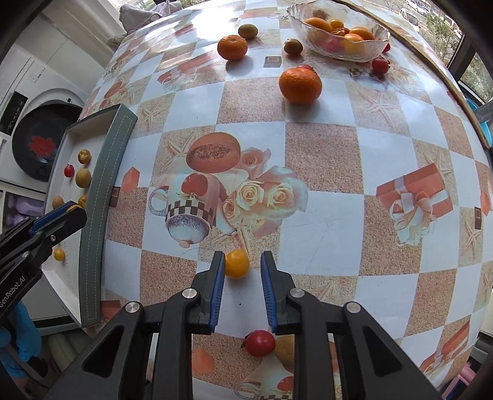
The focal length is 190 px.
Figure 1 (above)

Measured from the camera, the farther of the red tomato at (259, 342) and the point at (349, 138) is the point at (349, 138).
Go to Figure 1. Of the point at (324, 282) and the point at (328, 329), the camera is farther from the point at (324, 282).
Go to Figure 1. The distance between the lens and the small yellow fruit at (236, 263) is 12.9 cm.
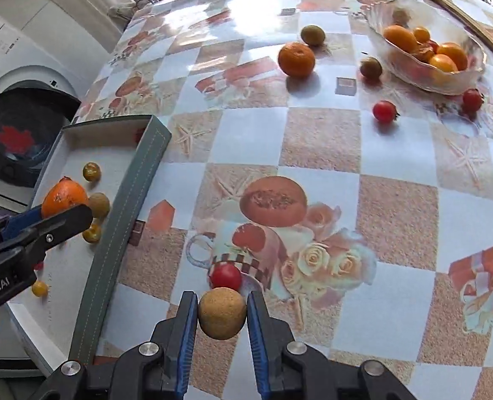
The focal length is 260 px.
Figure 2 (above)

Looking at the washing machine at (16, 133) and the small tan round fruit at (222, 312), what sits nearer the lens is the small tan round fruit.
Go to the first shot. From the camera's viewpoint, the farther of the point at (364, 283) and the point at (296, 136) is the point at (296, 136).
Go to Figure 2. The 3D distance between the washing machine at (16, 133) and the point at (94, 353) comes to 70.7 cm.
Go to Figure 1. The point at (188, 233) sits 15.9 cm from the camera.
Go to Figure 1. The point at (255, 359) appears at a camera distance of 12.5 cm.
